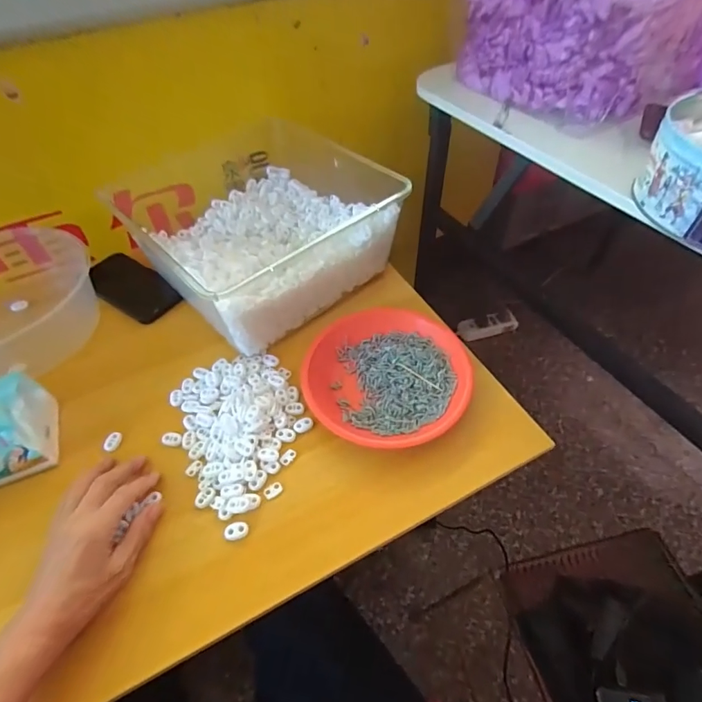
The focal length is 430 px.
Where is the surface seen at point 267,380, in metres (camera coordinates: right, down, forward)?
(-0.100, 0.035, 0.520)

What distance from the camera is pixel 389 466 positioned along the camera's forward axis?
45.9 centimetres

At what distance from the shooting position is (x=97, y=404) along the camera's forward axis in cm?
51.5

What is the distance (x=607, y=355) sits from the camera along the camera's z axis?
1.965 ft

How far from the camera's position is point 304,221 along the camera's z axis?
2.147ft

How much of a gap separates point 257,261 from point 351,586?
0.67m

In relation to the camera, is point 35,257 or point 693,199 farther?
point 35,257

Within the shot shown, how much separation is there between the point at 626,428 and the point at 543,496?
11.00 inches

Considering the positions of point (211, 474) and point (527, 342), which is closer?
point (211, 474)

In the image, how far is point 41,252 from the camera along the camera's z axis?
0.64 metres

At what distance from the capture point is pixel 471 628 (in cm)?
80.6

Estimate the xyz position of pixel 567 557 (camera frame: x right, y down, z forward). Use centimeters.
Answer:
(28.4, 27.1, 57.0)

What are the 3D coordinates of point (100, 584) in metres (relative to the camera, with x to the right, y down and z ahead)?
(-0.211, 0.197, 0.365)

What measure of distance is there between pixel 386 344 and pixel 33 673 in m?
0.44

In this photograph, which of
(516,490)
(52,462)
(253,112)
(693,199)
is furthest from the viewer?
(516,490)

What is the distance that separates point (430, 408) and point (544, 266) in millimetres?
1080

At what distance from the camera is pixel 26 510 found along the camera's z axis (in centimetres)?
44.0

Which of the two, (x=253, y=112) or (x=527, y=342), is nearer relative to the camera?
(x=253, y=112)

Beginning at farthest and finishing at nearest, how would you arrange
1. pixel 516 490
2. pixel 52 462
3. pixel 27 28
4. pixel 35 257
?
1. pixel 516 490
2. pixel 35 257
3. pixel 27 28
4. pixel 52 462

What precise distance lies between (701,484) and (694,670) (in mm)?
617

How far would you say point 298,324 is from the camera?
1.862ft

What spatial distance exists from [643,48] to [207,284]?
1.773ft

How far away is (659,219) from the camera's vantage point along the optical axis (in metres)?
0.41
